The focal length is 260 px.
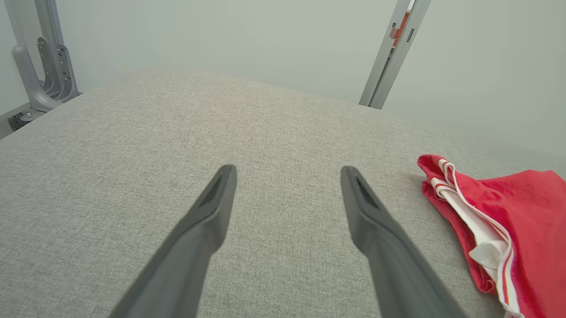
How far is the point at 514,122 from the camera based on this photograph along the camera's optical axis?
786mm

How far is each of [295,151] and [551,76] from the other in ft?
2.900

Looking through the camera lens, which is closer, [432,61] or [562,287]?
[562,287]

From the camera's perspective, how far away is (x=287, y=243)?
212 millimetres

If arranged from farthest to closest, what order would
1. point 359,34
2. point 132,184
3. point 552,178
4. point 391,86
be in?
point 391,86, point 359,34, point 552,178, point 132,184

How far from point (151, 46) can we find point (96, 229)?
0.757m

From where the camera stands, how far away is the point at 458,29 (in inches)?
26.30

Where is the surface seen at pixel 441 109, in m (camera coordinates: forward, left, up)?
(0.792, -0.491, 0.153)

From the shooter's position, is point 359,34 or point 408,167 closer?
point 408,167

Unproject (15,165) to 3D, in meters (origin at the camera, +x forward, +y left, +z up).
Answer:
(0.225, 0.249, -0.006)

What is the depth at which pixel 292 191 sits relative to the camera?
255mm

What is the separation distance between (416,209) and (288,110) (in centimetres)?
22.4

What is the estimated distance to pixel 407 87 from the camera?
76.9 centimetres

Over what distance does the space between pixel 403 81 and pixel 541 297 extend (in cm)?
68.5

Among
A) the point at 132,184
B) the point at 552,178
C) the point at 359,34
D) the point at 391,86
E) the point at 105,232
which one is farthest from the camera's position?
the point at 391,86

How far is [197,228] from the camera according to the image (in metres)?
0.076

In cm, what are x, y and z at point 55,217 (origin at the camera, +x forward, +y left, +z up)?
(19.2, 17.7, -4.6)

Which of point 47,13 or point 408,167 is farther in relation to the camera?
point 47,13

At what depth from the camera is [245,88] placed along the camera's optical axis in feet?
1.461

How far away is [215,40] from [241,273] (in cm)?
72.7

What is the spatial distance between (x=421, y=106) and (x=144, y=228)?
83.2cm

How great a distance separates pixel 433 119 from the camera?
80.8 cm

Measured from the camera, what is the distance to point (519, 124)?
78.8 centimetres
